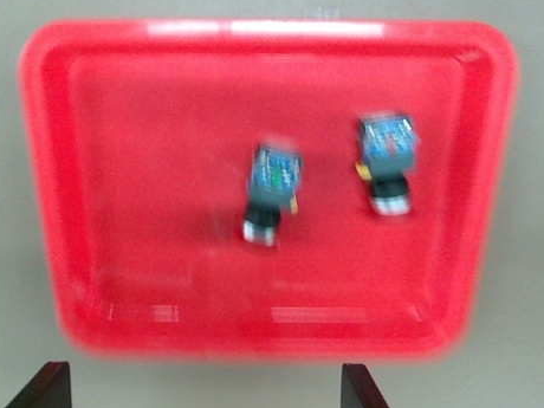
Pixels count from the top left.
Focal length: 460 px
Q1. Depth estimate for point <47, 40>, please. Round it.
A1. Close to 29cm.

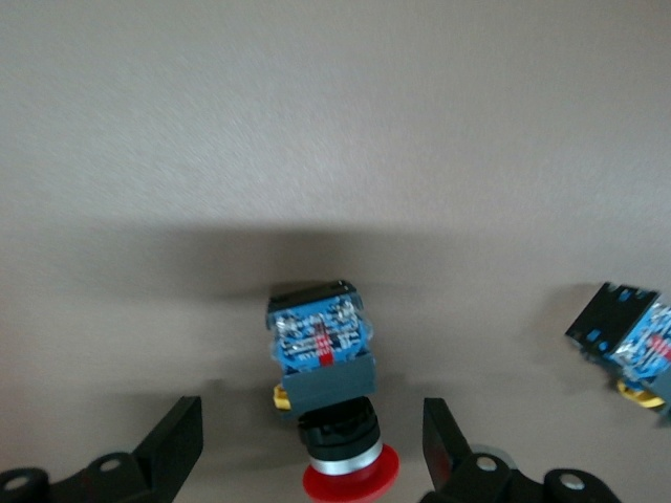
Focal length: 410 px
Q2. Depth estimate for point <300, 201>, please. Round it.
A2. Close to 17cm.

